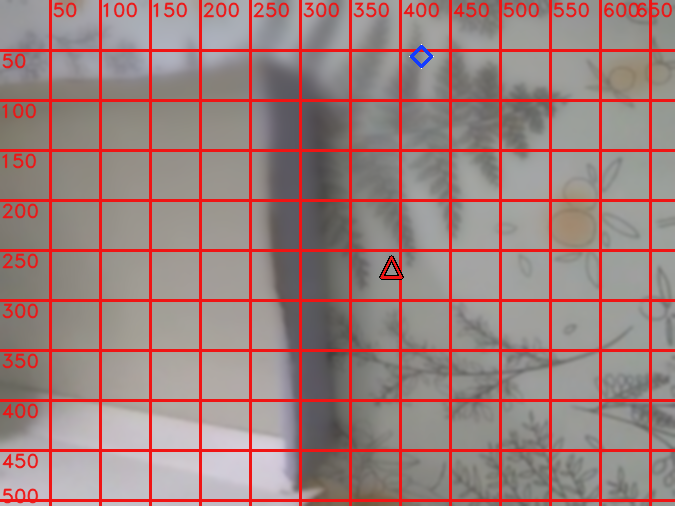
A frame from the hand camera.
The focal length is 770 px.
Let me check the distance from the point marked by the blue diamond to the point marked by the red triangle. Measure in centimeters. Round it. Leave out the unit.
7
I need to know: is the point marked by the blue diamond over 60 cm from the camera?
Nope.
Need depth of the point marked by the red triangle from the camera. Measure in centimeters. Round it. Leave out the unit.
26
